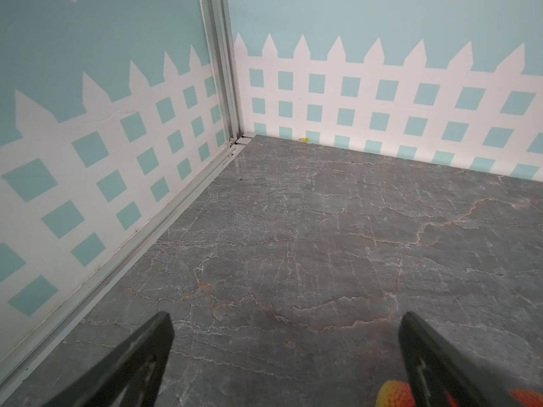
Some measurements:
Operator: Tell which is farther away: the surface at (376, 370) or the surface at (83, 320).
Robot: The surface at (83, 320), it's more distant.
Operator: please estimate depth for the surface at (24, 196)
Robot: That's 231 millimetres.
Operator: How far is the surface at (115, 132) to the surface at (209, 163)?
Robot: ~190 millimetres
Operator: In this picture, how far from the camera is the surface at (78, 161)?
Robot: Looks like 266 millimetres.
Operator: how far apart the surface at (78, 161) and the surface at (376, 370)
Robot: Close to 350 millimetres.
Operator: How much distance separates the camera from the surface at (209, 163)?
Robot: The depth is 471 millimetres.
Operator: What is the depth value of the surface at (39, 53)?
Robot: The depth is 216 millimetres.
